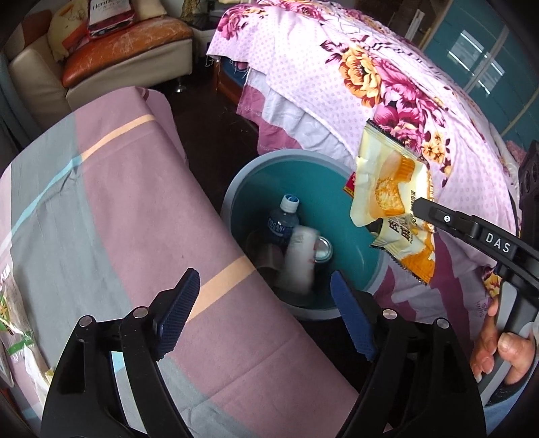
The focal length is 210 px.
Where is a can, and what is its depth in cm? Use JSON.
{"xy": [323, 248], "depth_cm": 35.5}
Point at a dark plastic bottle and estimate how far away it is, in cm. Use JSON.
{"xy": [282, 224], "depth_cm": 37.5}
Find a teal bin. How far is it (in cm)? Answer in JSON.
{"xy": [377, 273], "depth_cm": 23.5}
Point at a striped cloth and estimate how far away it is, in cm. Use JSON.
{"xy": [111, 216], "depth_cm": 14.8}
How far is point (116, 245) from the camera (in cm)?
14.1
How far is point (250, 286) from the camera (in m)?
0.153
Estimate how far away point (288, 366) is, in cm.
13.1
